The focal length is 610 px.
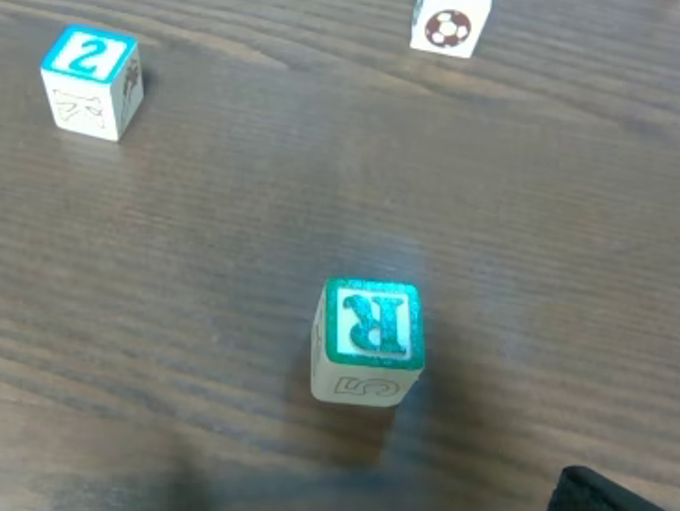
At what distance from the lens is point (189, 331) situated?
0.207 m

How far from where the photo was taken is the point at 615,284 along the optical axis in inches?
9.89

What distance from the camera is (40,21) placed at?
28.4 cm

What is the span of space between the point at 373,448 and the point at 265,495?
0.125 feet

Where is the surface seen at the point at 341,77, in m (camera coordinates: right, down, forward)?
(0.000, -0.085, 0.294)

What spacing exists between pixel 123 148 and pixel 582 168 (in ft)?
0.658

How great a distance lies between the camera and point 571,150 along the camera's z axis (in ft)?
0.952

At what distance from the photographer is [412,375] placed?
0.606ft

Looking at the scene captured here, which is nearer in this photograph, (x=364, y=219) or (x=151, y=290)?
(x=151, y=290)

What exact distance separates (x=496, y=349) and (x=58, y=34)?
244 mm

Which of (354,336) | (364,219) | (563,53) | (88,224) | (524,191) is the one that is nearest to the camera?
(354,336)

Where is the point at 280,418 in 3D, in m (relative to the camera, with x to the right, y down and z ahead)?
(-0.020, 0.054, 0.196)

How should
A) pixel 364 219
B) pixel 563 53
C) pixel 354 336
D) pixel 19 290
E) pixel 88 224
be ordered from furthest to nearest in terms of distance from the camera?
pixel 563 53 → pixel 364 219 → pixel 88 224 → pixel 19 290 → pixel 354 336

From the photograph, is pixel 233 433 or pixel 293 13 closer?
pixel 233 433

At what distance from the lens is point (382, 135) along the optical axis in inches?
10.89

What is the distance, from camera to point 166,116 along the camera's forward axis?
0.858 feet

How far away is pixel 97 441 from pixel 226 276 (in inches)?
2.89

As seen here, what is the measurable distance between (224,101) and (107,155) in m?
0.060

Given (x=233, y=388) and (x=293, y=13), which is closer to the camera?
(x=233, y=388)

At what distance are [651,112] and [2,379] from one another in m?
0.310

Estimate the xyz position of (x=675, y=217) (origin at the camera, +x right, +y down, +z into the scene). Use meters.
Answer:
(0.142, -0.016, 0.277)

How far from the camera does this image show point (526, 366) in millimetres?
223

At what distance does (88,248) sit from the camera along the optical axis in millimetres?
218
